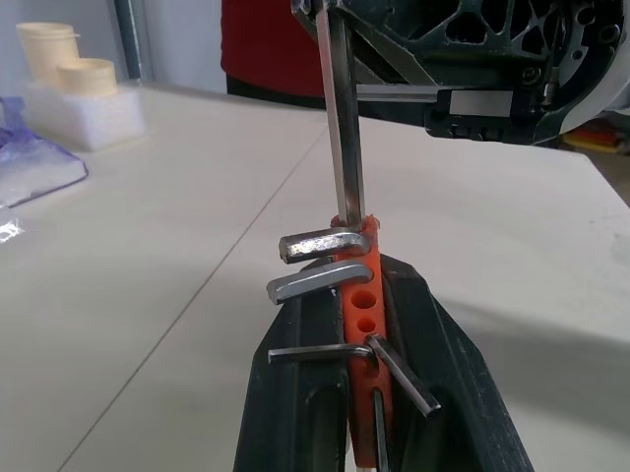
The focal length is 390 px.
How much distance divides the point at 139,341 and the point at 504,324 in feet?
0.798

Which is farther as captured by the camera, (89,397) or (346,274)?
(89,397)

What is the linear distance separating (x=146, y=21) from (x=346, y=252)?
1063 mm

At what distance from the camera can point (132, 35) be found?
2.924ft

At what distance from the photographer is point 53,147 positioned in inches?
14.90

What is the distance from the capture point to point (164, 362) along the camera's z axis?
0.227 meters

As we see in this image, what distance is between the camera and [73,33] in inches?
18.25

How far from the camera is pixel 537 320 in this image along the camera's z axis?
0.281 m

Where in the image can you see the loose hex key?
[345, 147]

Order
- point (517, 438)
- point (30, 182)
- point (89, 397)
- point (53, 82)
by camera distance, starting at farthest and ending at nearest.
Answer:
1. point (53, 82)
2. point (30, 182)
3. point (89, 397)
4. point (517, 438)

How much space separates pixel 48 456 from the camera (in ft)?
0.596

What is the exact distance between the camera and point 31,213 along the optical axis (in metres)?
0.337

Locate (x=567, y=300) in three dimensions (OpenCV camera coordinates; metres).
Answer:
(0.196, 0.049, 0.301)

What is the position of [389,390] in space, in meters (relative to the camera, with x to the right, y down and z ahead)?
(0.012, 0.025, 0.064)

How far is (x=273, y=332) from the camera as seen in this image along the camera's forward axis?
0.067m

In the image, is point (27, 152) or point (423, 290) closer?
point (423, 290)

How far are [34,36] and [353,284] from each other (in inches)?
21.19

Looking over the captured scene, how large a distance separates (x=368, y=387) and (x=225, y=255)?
0.260 m

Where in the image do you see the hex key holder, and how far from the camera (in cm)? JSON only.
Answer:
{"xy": [358, 296], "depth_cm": 7.5}
